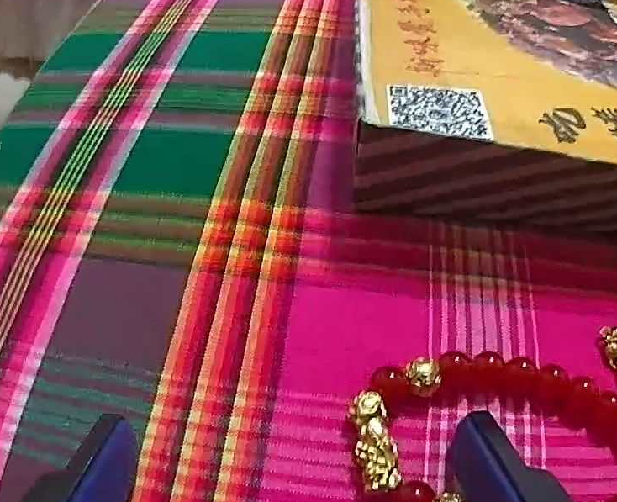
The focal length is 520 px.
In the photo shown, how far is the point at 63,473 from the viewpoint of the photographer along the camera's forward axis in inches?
3.25

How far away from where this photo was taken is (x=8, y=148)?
18.5cm

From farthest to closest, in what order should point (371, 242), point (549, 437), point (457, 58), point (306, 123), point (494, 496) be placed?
1. point (457, 58)
2. point (306, 123)
3. point (371, 242)
4. point (549, 437)
5. point (494, 496)

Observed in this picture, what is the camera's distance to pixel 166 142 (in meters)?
0.183

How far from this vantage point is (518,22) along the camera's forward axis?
0.786 feet

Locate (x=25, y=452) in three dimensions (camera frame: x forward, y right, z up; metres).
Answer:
(0.113, -0.074, -0.052)

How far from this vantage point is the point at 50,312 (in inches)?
5.47

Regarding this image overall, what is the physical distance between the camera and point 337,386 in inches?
5.01

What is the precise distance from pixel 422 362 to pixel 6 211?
149 mm

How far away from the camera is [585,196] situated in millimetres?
141

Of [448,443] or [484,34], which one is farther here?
[484,34]

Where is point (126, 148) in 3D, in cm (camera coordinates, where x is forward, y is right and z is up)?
(18.2, -6.7, 3.9)

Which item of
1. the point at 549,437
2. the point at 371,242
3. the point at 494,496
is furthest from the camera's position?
the point at 371,242

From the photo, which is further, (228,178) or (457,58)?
(457,58)

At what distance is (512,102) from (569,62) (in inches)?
2.27

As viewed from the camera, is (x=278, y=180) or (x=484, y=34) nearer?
(x=278, y=180)

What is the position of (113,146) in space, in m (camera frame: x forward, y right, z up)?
(0.182, -0.073, 0.040)

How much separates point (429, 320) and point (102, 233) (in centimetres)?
10.4

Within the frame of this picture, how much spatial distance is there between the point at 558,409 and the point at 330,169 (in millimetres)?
105

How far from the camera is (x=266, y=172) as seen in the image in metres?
0.173

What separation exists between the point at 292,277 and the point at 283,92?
0.291 ft

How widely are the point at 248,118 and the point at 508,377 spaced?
12.9 centimetres

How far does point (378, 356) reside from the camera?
132 millimetres
